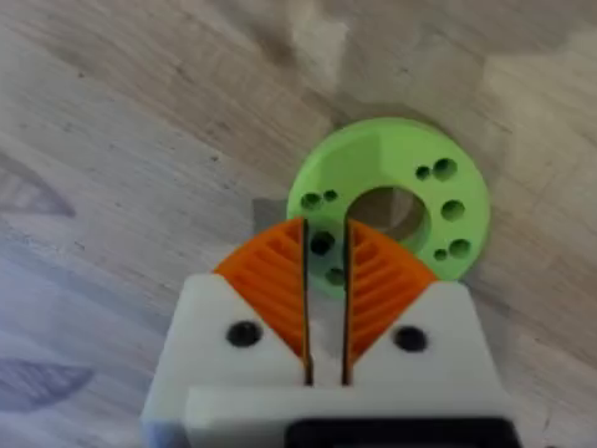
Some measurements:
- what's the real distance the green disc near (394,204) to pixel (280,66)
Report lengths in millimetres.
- 80mm
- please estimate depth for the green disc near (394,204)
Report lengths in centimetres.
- 21.1cm
